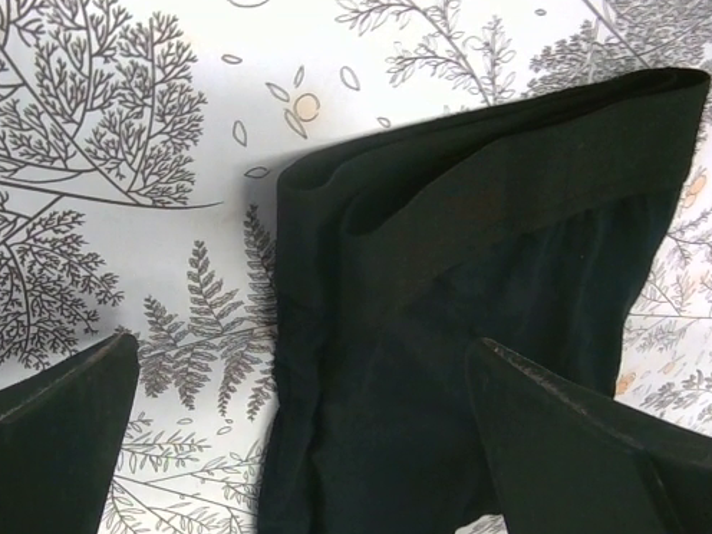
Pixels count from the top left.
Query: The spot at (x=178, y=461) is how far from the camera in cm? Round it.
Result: 19
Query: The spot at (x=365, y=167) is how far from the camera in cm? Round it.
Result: 15
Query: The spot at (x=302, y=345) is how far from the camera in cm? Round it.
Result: 17
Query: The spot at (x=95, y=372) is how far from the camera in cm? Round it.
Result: 12
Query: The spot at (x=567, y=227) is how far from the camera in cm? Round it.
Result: 21
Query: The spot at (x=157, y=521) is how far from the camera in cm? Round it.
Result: 20
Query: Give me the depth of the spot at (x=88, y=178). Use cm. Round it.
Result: 13
